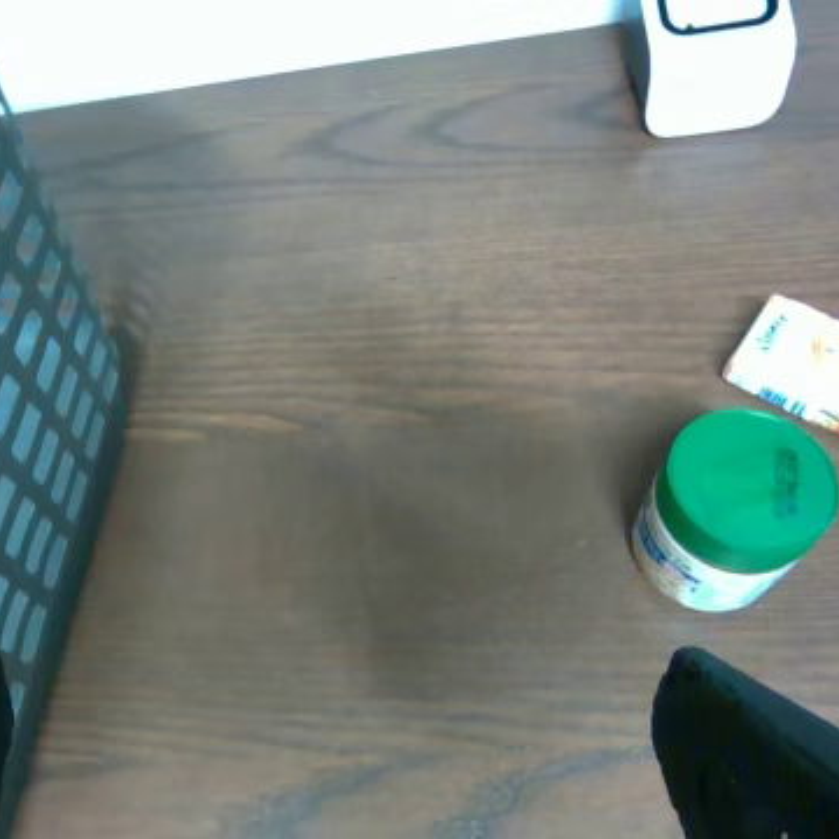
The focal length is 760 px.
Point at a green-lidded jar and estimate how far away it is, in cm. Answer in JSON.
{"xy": [737, 511], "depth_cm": 30.3}
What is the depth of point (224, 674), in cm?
38.7
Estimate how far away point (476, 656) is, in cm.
37.1
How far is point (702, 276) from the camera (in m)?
0.459
